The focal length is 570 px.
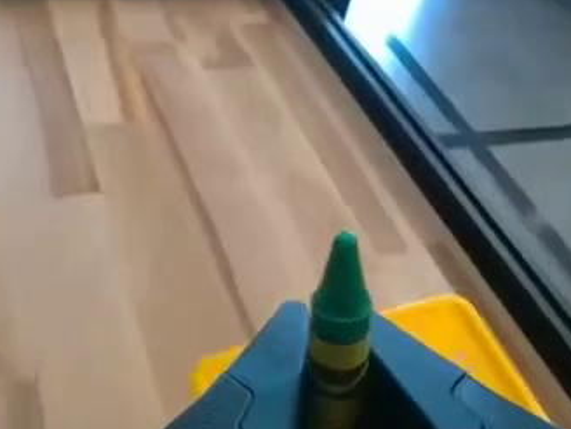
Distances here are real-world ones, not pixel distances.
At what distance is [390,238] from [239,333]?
10.7cm

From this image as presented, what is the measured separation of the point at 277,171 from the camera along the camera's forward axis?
0.329 metres

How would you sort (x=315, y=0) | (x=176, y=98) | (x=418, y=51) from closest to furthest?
(x=176, y=98)
(x=315, y=0)
(x=418, y=51)

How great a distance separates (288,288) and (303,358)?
195 mm

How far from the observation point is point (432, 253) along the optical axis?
0.311m

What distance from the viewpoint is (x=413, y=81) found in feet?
6.596

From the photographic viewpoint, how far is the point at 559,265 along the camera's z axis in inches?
60.28

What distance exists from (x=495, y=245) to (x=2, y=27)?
1.082 feet

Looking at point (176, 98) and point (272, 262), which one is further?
point (176, 98)

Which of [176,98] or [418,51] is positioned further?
[418,51]

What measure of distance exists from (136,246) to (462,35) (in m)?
2.334

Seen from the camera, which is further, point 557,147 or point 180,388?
point 557,147

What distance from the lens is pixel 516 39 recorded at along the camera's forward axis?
7.994 feet

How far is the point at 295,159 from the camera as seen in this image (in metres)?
0.339

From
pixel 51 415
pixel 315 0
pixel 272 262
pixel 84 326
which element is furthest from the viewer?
pixel 315 0

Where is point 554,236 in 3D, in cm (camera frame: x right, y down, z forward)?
(76.6, 6.3, 161.2)

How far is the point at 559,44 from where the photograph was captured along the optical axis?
248.9 cm

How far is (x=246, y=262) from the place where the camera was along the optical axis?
28.0cm

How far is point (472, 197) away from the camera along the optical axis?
0.328 meters

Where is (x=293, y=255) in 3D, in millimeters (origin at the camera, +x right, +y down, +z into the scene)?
(4, 21, 289)

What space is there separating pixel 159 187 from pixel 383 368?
240 millimetres

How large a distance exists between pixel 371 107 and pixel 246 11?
0.138 meters

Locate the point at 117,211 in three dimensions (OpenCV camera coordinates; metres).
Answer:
(-0.084, -0.001, 0.284)
